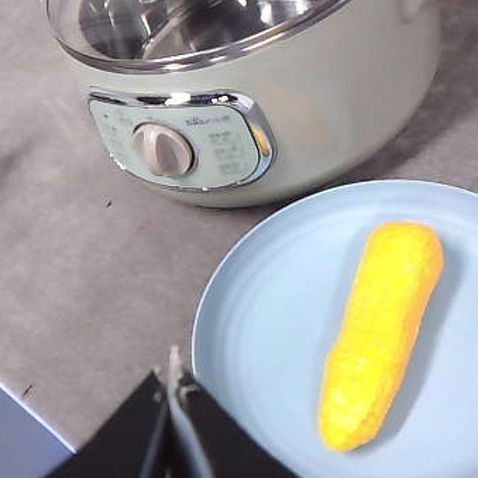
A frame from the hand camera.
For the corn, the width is 0.036 m.
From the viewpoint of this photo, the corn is 0.331 m away.
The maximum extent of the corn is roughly 0.127 m.
